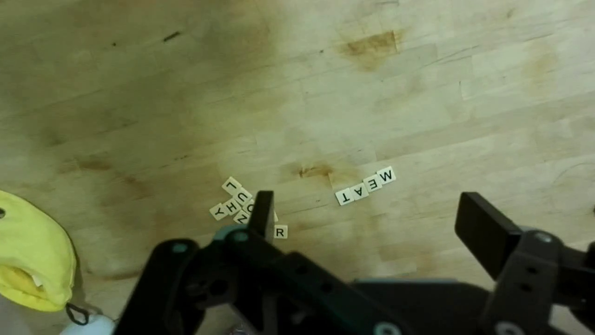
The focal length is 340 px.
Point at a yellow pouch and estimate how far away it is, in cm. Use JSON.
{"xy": [37, 242], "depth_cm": 44.2}
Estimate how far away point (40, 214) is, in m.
0.450
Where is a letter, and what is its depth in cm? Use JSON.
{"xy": [359, 190], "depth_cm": 41.6}
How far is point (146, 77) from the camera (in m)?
0.393
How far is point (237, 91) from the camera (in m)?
0.392
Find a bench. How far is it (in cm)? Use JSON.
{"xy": [418, 117], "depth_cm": 38.7}
